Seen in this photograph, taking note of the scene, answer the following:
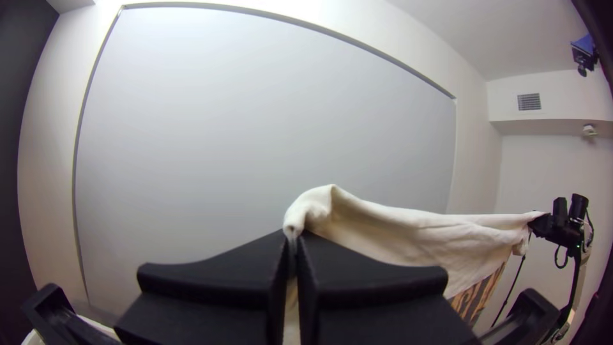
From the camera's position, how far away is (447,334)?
27mm

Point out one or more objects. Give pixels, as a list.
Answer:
- t-shirt [395,233]

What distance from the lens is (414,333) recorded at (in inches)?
1.18

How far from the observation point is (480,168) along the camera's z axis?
363 mm
